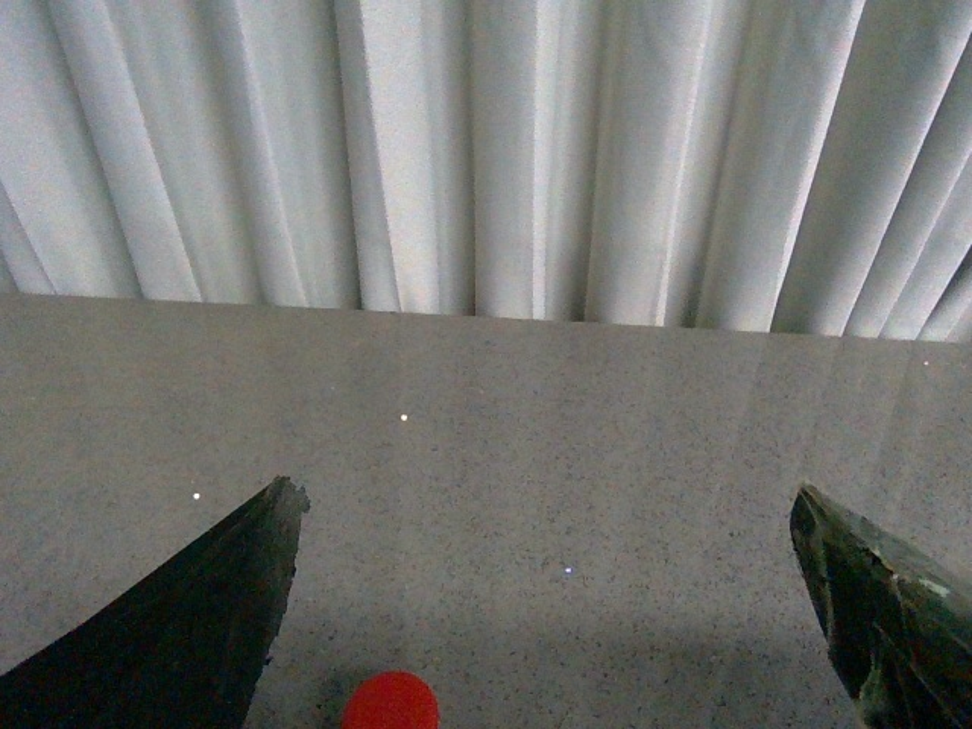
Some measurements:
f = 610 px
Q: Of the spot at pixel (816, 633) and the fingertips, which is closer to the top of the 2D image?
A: the fingertips
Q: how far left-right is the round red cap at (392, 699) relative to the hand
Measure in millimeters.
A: left 45 millimeters
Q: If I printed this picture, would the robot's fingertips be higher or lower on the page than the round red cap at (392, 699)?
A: higher
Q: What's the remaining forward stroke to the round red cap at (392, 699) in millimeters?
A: 63 millimeters
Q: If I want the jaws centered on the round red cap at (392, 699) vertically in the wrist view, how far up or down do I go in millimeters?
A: down 160 millimeters
